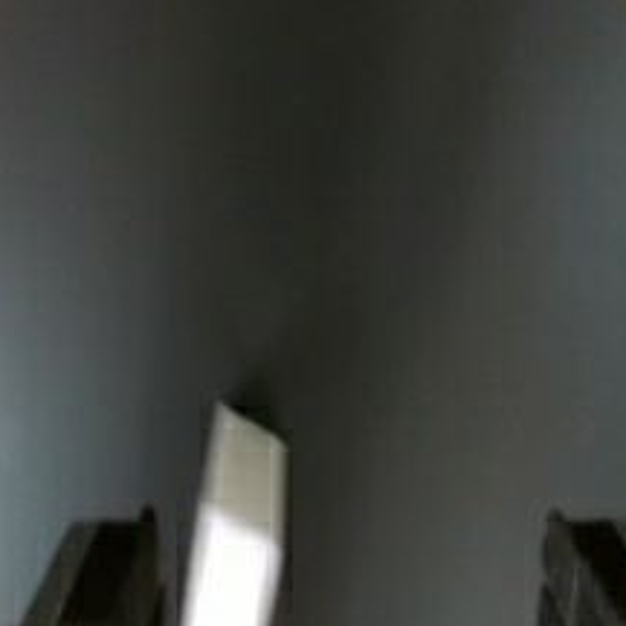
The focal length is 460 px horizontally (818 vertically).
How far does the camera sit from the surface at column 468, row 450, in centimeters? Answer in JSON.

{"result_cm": 15.4}

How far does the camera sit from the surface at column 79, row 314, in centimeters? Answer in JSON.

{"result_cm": 14.9}

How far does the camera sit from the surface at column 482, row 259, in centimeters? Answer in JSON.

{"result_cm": 14.0}

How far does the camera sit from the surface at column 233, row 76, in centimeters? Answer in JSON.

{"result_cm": 13.2}

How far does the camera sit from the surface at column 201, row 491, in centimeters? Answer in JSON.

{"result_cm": 16.1}

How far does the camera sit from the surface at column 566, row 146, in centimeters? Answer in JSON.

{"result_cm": 13.2}

